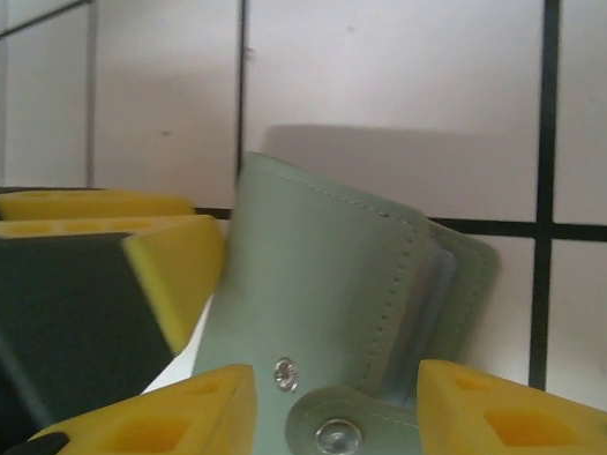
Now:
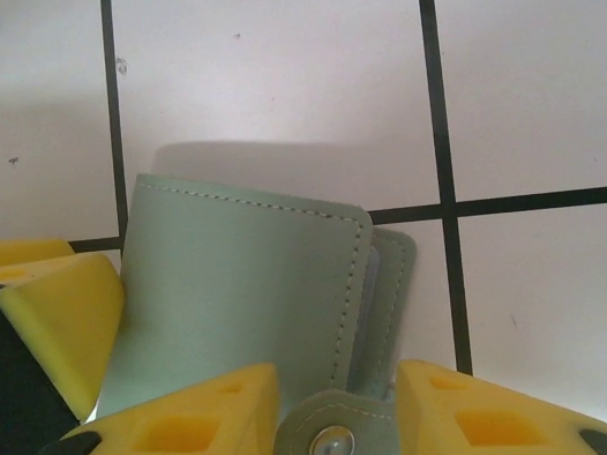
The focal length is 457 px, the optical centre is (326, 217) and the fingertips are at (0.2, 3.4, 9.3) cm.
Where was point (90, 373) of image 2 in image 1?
[188, 316]
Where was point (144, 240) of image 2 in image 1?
[242, 212]
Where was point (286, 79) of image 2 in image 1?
[395, 71]
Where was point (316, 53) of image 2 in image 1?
[427, 47]
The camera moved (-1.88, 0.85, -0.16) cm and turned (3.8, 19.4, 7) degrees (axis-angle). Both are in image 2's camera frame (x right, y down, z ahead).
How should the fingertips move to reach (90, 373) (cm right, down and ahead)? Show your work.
Match in image 1: (188, 316)
Lens distortion: small
Without the rotation = (188, 316) rotated by (-3.8, -19.4, -7) degrees = (6, 400)
Shift in x = 6 - 90 = -84 px
Pixels from centre = 6 - 326 = -320 px
Depth = (focal length * move right - pixels from centre * move ahead) / shift = (457 * (-1.88) - (-320) * (-0.16)) / (-84) = (-859.16 - 51.2) / (-84) = -910.36 / (-84) = 10.8 cm
Right of the camera = (x - centre x) * depth / focal length = (90 - 326) * 10.8 / 457 = -5.6 cm
Down from the camera = (y - centre y) * depth / focal length = (373 - 217) * 10.8 / 457 = 3.7 cm
From the fingertips = (right, down, depth) - fingertips = (-5.6, 3.7, 10.8) - (0.2, 3.4, 9.3) = (-5.8, 0.3, 1.5) cm
Between the fingers? no
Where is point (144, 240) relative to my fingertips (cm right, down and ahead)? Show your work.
Match in image 1: (242, 212)
Lens distortion: small
Without the rotation = (242, 212) rotated by (-3.8, -19.4, -7) degrees = (66, 266)
Shift in x = 66 - 144 = -78 px
Pixels from centre = 66 - 326 = -260 px
Depth = (focal length * move right - pixels from centre * move ahead) / shift = (457 * (-1.88) - (-260) * (-0.16)) / (-78) = (-859.16 - 41.6) / (-78) = -900.76 / (-78) = 11.5 cm
Right of the camera = (x - centre x) * depth / focal length = (144 - 326) * 11.5 / 457 = -4.6 cm
Down from the camera = (y - centre y) * depth / focal length = (240 - 217) * 11.5 / 457 = 0.6 cm
From the fingertips = (right, down, depth) - fingertips = (-4.6, 0.6, 11.5) - (0.2, 3.4, 9.3) = (-4.8, -2.8, 2.2) cm
Between the fingers? no
